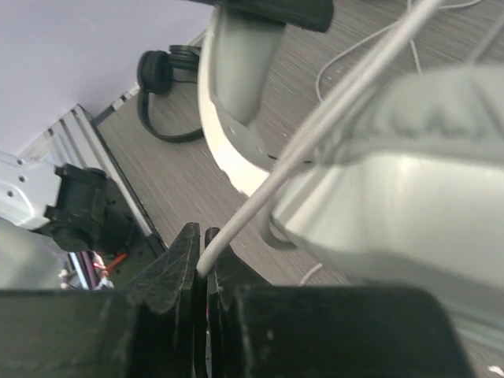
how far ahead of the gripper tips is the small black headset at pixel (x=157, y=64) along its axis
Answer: 40.9 centimetres.
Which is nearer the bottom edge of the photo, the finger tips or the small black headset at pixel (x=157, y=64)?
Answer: The finger tips.
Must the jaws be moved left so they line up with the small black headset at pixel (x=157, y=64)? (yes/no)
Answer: Yes.
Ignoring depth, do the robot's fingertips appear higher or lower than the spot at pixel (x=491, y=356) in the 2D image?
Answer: Higher.
